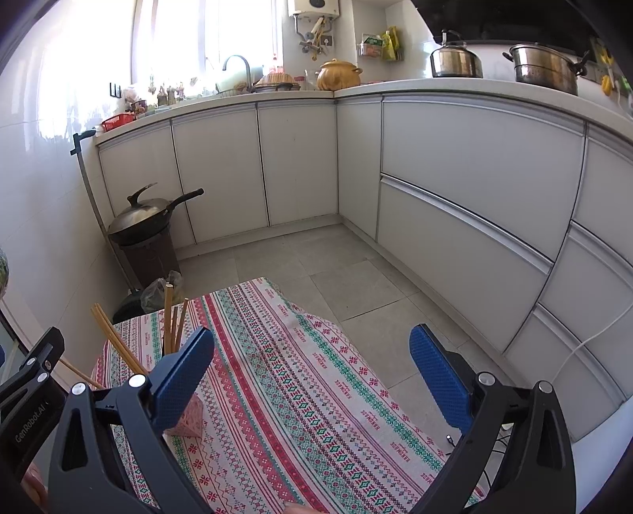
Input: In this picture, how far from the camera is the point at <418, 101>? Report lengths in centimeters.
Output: 58
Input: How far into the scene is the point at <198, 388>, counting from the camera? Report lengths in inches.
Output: 14
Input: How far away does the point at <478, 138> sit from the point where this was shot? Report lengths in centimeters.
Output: 45
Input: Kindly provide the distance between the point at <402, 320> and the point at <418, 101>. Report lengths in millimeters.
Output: 737
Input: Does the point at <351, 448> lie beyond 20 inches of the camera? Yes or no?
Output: no
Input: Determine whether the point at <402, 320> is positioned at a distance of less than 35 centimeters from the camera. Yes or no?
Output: no
